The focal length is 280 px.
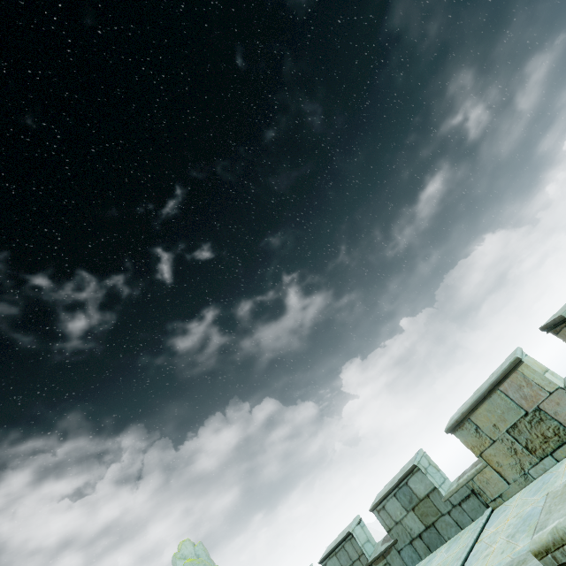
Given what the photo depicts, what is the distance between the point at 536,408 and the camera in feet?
17.1

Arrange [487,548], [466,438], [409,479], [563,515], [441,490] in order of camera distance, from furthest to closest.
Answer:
[409,479]
[441,490]
[466,438]
[487,548]
[563,515]

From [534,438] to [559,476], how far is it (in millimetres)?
838

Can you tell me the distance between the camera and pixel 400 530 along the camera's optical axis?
7262mm

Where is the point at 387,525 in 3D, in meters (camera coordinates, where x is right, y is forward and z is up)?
(2.79, 7.52, -6.45)

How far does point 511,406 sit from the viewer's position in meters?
5.50

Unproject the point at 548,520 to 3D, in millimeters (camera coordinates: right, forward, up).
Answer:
(2239, 2385, -2001)

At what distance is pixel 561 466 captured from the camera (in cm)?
476

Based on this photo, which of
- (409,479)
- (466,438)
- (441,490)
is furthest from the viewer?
(409,479)

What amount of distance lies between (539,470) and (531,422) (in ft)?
2.76

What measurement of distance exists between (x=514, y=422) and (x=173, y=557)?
5437cm

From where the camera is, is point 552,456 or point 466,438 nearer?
point 552,456

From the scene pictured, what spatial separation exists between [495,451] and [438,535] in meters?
2.68

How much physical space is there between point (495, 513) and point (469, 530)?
710 millimetres

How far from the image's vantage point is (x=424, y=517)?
6.77m

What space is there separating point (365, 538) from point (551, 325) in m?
7.92

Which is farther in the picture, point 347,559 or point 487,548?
point 347,559

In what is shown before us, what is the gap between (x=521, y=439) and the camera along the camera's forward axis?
5.39 metres

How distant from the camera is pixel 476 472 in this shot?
5.95 m

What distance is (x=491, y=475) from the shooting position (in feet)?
18.9

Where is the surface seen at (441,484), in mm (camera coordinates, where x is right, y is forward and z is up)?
(3764, 6711, -4771)

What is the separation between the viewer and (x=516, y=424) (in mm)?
5449

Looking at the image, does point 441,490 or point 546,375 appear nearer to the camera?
point 546,375
